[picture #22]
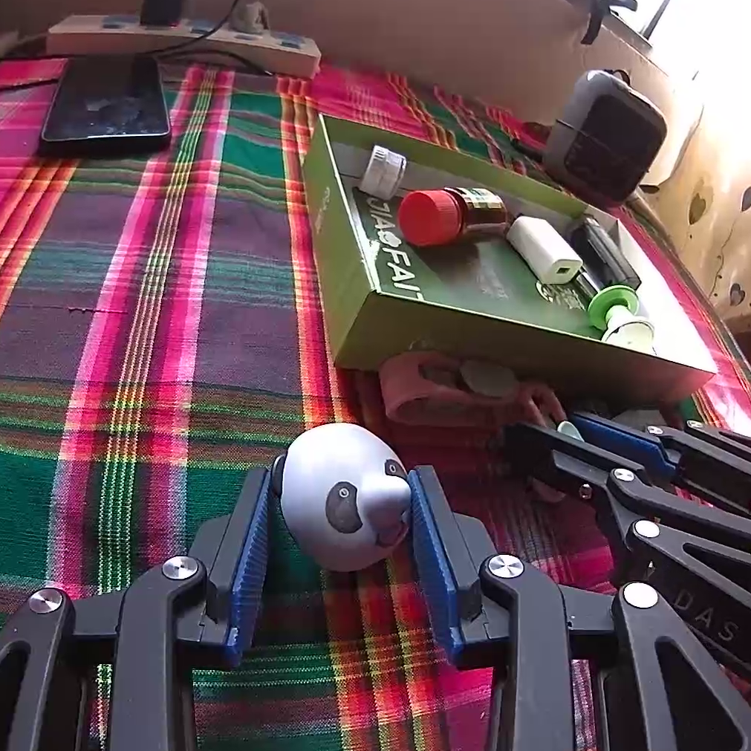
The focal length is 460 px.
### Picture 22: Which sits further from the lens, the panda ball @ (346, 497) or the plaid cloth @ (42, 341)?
The plaid cloth

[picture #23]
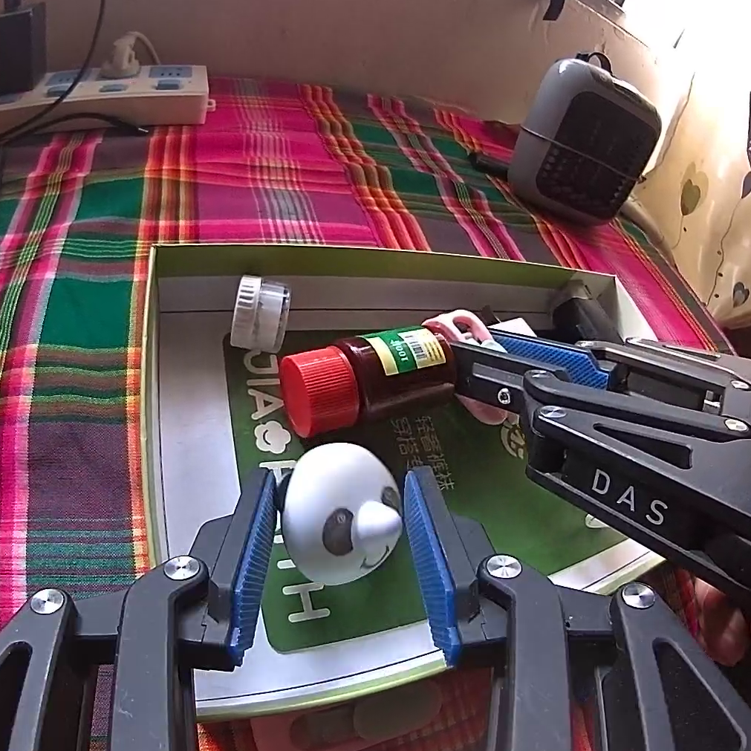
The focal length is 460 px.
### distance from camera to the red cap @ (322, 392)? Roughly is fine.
5 in

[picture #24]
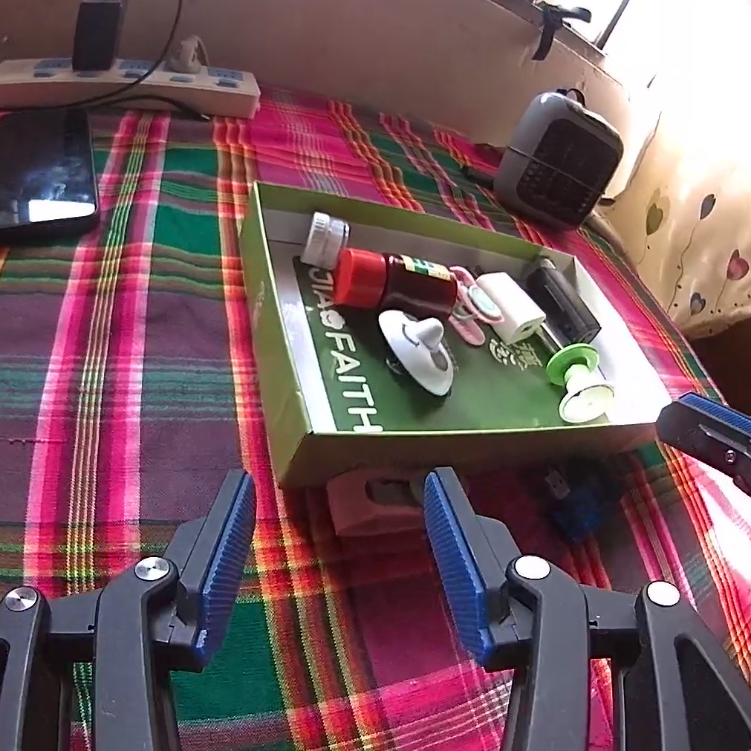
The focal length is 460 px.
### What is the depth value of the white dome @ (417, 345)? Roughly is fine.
7 in

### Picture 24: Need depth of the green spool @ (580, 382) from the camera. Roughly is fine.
9 in

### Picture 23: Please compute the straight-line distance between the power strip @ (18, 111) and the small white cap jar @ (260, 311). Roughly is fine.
10 in

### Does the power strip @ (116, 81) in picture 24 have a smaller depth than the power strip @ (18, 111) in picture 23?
No

